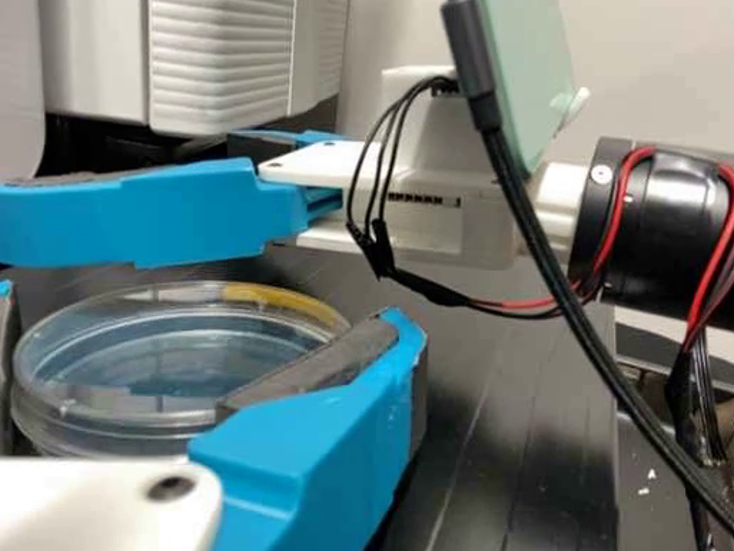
how far is the point at (x=156, y=83) from the point at (x=223, y=82) in real life
Roughly is fine.
36 mm

What is the distance between the camera and the point at (x=156, y=83)? Roughly is fine.
359 mm

Which is farther from the spot the photo was taken from, the point at (x=661, y=65) or the point at (x=223, y=82)?
the point at (x=661, y=65)

Between the point at (x=152, y=83) and the point at (x=646, y=249), what's closest to the camera?
the point at (x=646, y=249)

what is distance of the point at (x=480, y=122) to the camera
Roughly is fine.
122 mm

depth from camera for the point at (x=548, y=385)
Roughly is fine.
232 mm

